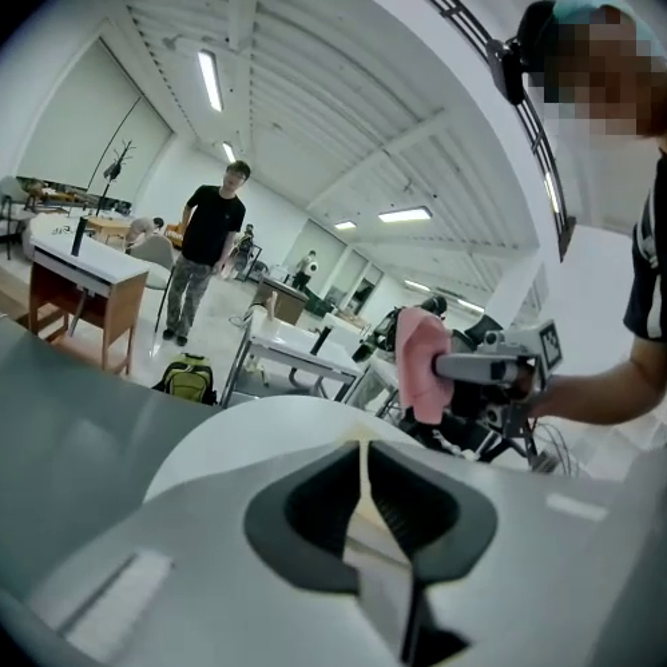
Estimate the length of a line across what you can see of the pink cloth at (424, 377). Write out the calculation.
Actual size ≈ 12.6 cm
Edges: (420, 308), (427, 424)
Size in pixels = √((427 − 420)² + (424 − 308)²) = 116 px
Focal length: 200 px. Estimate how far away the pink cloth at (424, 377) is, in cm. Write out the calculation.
Depth = focal length × actual size ÷ size in pixels = 200 × 12.6 ÷ 116 = 21.7 cm
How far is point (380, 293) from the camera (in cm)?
543.7
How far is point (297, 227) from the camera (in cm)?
503.6
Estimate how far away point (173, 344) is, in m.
1.513
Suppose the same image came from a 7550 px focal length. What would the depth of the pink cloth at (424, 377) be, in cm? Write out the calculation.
Depth = focal length × actual size ÷ size in pixels = 7550 × 12.6 ÷ 116 = 820.1 cm
